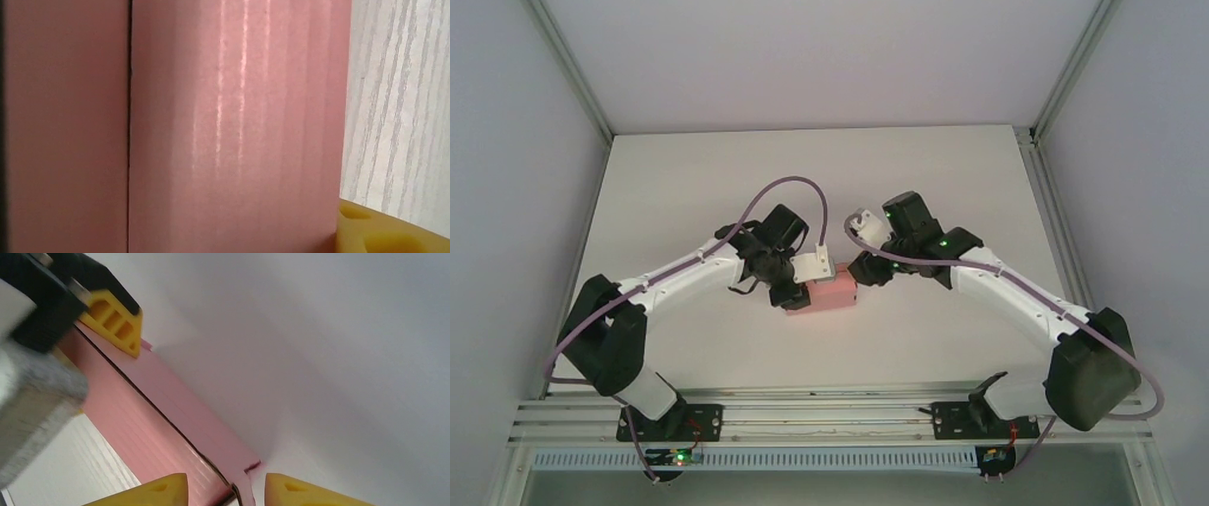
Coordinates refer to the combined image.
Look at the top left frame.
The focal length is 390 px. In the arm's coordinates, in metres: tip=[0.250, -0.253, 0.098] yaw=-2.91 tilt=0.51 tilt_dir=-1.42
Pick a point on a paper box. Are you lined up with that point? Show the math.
Paper box: at (231, 84)
Going straight down, the gripper lands at: (235, 217)
Offset right in the image ~ -0.003 m
Offset up in the image ~ 0.031 m
Image right, in the arm's axes = (cos(yaw), sin(yaw)) = (cos(-2.91), sin(-2.91)) = (-0.973, -0.230)
Image up, in the arm's axes = (-sin(yaw), cos(yaw)) = (0.230, -0.973)
Move = offset right * image right + offset up * image up = -0.003 * (-0.973, -0.230) + 0.031 * (0.230, -0.973) = (0.010, -0.029) m
Target = tip + move = (0.250, -0.253) + (0.010, -0.029) = (0.260, -0.282) m
Distance to move = sqrt(0.010**2 + (-0.029)**2) = 0.031 m
Lined up (within 0.02 m)? 0.031 >= 0.02, so no
